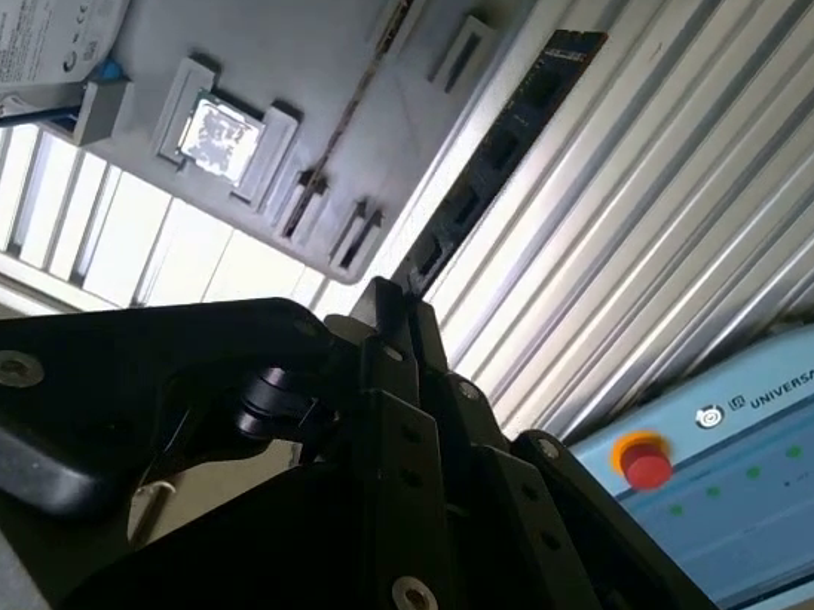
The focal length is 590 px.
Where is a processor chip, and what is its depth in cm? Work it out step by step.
Pixel: (222, 137)
Edge pixels: (188, 123), (252, 155)
Apparent size = √((252 − 188)² + (155 − 123)²) = 72 px
Actual size ≈ 3.6 cm
Distance from the camera = focal length × actual size / apparent size = 590 × 3.6 / 72 = 29.5 cm
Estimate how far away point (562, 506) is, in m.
0.102
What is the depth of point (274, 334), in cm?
10.4
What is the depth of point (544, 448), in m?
0.112
